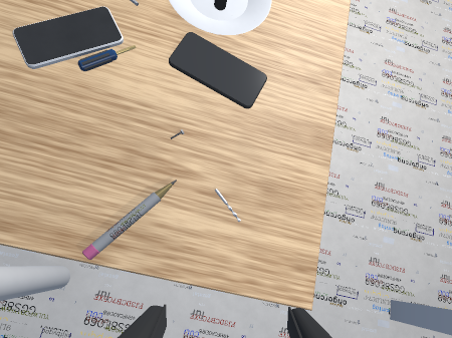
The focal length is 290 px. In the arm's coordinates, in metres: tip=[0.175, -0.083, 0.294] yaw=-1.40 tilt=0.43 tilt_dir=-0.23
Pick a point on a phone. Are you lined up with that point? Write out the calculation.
Phone: at (218, 69)
Spot straight below the gripper: (191, 280)
Gap right in the picture ≈ 0.028 m
Gap up in the picture ≈ 0.321 m
Picture right, in the arm's axes = (cos(yaw), sin(yaw)) = (cos(-1.40), sin(-1.40)) = (0.170, -0.985)
Picture up, in the arm's axes = (-sin(yaw), cos(yaw)) = (0.985, 0.170)
Move = gap right × picture right + gap up × picture up = 0.028 × (0.170, -0.985) + 0.321 × (0.985, 0.170) = (0.321, 0.027) m
Goal = tip + move = (0.175, -0.083) + (0.321, 0.027) = (0.496, -0.056) m
Length of the move = √(0.321² + 0.027²) = 0.322 m
Lined up (within 0.02 m)? 0.322 ≥ 0.02, so no
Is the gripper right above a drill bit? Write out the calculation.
Drill bit: at (225, 203)
Spot straight below the gripper: (191, 280)
Gap right in the picture ≈ 0.044 m
Gap up in the picture ≈ 0.107 m
Picture right, in the arm's axes = (cos(yaw), sin(yaw)) = (cos(-1.40), sin(-1.40)) = (0.170, -0.985)
Picture up, in the arm's axes = (-sin(yaw), cos(yaw)) = (0.985, 0.170)
Move = gap right × picture right + gap up × picture up = 0.044 × (0.170, -0.985) + 0.107 × (0.985, 0.170) = (0.113, -0.025) m
Goal = tip + move = (0.175, -0.083) + (0.113, -0.025) = (0.288, -0.108) m
Length of the move = √(0.113² + (-0.025)²) = 0.116 m
Lined up (within 0.02 m)? 0.116 ≥ 0.02, so no
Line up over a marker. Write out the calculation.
Marker: at (126, 223)
Spot straight below the gripper: (191, 280)
Gap right in the picture ≈ -0.088 m
Gap up in the picture ≈ 0.072 m
Picture right, in the arm's axes = (cos(yaw), sin(yaw)) = (cos(-1.40), sin(-1.40)) = (0.170, -0.985)
Picture up, in the arm's axes = (-sin(yaw), cos(yaw)) = (0.985, 0.170)
Move = gap right × picture right + gap up × picture up = -0.088 × (0.170, -0.985) + 0.072 × (0.985, 0.170) = (0.056, 0.099) m
Goal = tip + move = (0.175, -0.083) + (0.056, 0.099) = (0.231, 0.016) m
Length of the move = √(0.056² + 0.099²) = 0.114 m
Lined up to begin with (within 0.02 m)? 0.114 ≥ 0.02, so no
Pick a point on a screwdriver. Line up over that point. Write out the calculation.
Screwdriver: at (100, 58)
Spot straight below the gripper: (191, 280)
Gap right in the picture ≈ -0.144 m
Gap up in the picture ≈ 0.310 m
Picture right, in the arm's axes = (cos(yaw), sin(yaw)) = (cos(-1.40), sin(-1.40)) = (0.170, -0.985)
Picture up, in the arm's axes = (-sin(yaw), cos(yaw)) = (0.985, 0.170)
Move = gap right × picture right + gap up × picture up = -0.144 × (0.170, -0.985) + 0.310 × (0.985, 0.170) = (0.281, 0.195) m
Goal = tip + move = (0.175, -0.083) + (0.281, 0.195) = (0.456, 0.112) m
Length of the move = √(0.281² + 0.195²) = 0.342 m
Lined up to begin with (within 0.02 m)? 0.342 ≥ 0.02, so no
